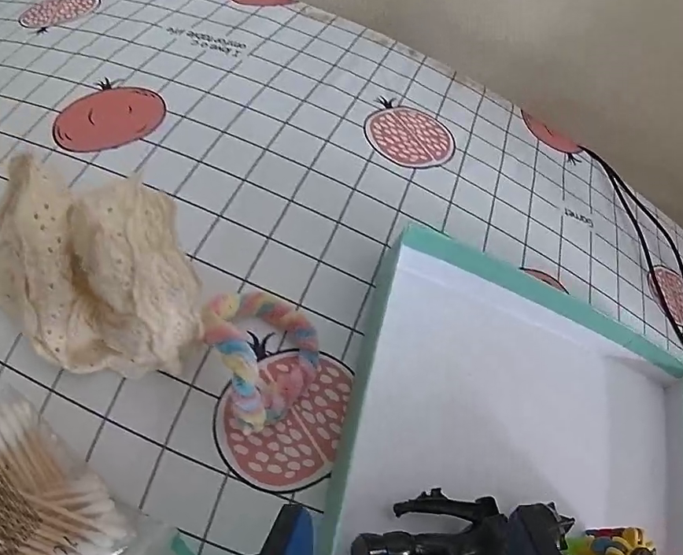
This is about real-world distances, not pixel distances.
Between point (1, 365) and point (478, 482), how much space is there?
9.07 inches

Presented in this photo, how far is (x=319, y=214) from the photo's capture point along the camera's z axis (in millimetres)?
266

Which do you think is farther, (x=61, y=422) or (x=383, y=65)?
(x=383, y=65)

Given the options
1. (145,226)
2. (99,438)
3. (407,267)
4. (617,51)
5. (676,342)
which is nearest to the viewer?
(145,226)

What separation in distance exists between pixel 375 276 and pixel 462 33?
329mm

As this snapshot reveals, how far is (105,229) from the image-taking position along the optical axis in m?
0.14

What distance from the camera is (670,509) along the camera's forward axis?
229mm

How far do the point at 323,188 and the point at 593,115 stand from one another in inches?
12.80

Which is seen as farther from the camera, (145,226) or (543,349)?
(543,349)

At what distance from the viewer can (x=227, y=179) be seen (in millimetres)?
262

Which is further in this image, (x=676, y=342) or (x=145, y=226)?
(x=676, y=342)

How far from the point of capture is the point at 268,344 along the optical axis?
21.7cm

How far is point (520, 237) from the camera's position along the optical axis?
12.15 inches

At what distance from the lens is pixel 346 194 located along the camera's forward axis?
279 millimetres

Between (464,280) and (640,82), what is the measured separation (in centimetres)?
31.9

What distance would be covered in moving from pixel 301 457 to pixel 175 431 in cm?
5.5

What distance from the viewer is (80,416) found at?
0.577 feet

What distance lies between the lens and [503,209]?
1.043ft

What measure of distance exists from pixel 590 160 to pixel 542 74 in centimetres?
10.5

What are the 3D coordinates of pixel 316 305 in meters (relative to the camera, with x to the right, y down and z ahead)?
(-0.012, 0.013, 0.235)

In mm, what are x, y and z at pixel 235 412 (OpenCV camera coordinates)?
(-46, 55, 197)

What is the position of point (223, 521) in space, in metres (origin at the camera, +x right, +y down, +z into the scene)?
(-0.050, 0.094, 0.171)

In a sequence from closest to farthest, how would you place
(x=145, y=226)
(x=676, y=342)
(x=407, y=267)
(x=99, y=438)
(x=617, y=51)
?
(x=145, y=226), (x=99, y=438), (x=407, y=267), (x=676, y=342), (x=617, y=51)
